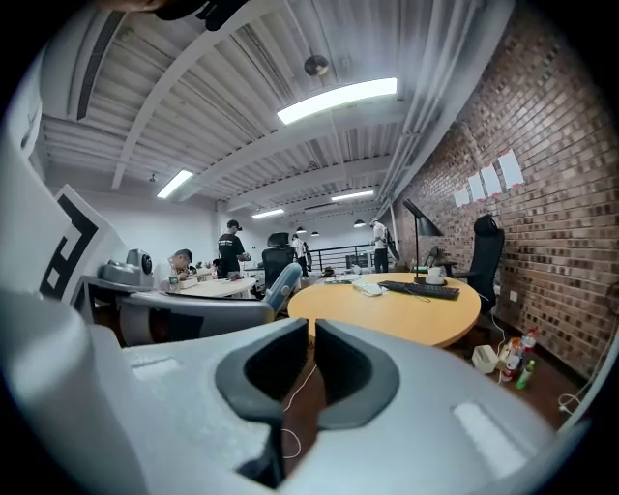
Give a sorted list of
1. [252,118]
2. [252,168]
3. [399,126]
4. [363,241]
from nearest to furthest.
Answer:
[252,118]
[399,126]
[252,168]
[363,241]

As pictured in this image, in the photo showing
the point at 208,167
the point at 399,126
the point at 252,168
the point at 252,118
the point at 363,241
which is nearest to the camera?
the point at 252,118

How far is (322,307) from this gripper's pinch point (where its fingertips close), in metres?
0.601

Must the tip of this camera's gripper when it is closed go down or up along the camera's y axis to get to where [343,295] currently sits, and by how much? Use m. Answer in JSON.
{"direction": "down", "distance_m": 0.221}

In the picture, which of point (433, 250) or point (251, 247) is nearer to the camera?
point (433, 250)

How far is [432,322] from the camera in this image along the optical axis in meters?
0.360

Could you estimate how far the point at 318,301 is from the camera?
0.754 meters

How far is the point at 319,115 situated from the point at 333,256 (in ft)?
13.905

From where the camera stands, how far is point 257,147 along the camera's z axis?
82.82 inches

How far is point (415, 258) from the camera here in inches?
131.28

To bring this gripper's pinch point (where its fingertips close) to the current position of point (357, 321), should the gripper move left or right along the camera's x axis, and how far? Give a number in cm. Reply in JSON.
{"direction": "right", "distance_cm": 17.3}

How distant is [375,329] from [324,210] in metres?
4.920

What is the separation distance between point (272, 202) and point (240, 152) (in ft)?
9.597

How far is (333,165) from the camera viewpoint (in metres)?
3.279

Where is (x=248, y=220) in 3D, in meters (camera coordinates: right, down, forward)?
(-2.436, -0.997, 5.309)

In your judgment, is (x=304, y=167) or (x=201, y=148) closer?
(x=201, y=148)

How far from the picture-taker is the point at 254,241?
17.789 feet

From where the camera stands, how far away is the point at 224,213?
14.407 ft

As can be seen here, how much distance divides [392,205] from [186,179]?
572.9cm

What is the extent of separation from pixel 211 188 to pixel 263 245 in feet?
9.365

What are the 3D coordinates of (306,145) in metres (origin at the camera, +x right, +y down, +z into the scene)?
(-0.105, -1.952, 2.484)

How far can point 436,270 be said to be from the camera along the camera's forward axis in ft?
2.218

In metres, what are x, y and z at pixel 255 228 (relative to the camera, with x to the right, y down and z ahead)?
(-2.197, -0.718, 5.531)

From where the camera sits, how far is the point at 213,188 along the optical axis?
11.187ft

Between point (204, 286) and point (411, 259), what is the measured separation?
4.548 m

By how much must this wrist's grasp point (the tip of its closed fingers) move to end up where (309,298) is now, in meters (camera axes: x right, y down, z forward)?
(-0.008, 0.245, 0.711)

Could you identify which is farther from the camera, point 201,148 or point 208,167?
point 208,167
